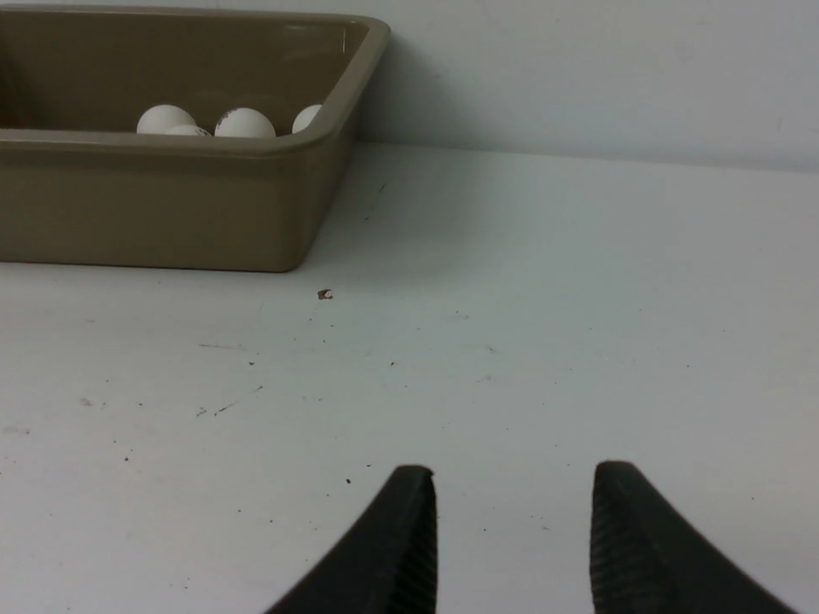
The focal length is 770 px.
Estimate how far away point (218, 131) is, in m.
0.52
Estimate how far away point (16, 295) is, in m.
0.42
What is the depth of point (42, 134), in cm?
37.0
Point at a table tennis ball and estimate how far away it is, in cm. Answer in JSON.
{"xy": [245, 122], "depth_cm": 51.8}
